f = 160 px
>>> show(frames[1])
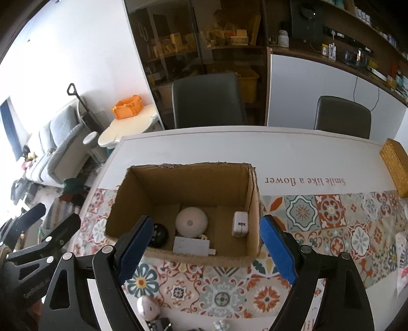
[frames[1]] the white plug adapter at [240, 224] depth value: 0.28 metres
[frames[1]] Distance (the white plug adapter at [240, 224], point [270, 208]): 0.11 metres
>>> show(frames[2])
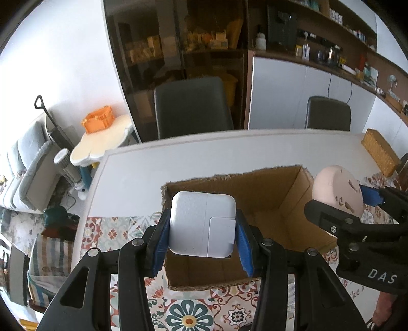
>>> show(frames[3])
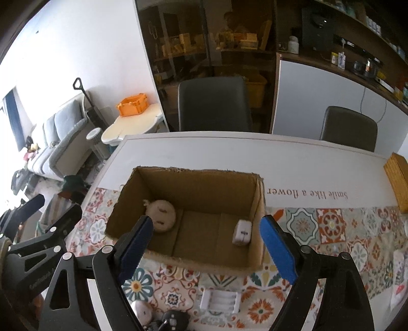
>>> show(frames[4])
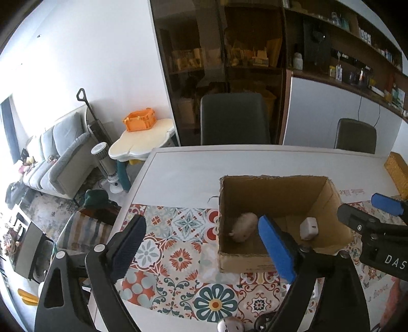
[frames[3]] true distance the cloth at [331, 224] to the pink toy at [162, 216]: 0.42 metres
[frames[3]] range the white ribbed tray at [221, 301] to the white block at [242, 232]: 0.15 metres
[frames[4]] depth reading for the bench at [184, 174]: 0.53 metres
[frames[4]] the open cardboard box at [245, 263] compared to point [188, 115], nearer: the open cardboard box at [245, 263]
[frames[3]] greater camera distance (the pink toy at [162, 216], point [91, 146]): point [91, 146]
